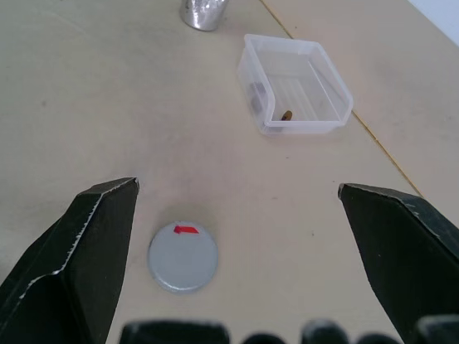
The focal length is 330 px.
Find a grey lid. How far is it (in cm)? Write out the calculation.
Pixel: (182, 251)
Edges: (182, 221), (182, 293)
Size in the image = 293 - 221 = 72 px
Real size ≈ 5.0 cm
Depth = focal length × real size / size in the image = 330 × 5.0 / 72 = 22.9 cm
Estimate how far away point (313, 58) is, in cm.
38.0
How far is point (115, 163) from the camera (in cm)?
26.4
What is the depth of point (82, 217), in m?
0.07
